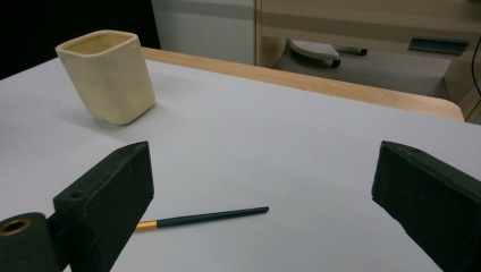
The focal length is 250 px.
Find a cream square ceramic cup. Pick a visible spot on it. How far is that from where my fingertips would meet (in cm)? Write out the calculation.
Where the fingertips would meet: at (259, 150), depth ≈ 11.2 cm
Cream square ceramic cup: at (101, 57), depth ≈ 28.7 cm
Forward = object depth − fingertip depth = 28.7 − 11.2 = 17.5 cm
Right of the fingertips ≈ -17.1 cm
Down from the fingertips ≈ -9.9 cm
Distance = √(forward² + right² + down²) = √(17.5² + (-17.1)² + (-9.9)²) = 26.4 cm
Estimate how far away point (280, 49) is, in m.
1.900
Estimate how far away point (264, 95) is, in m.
0.406
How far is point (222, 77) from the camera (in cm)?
46.2
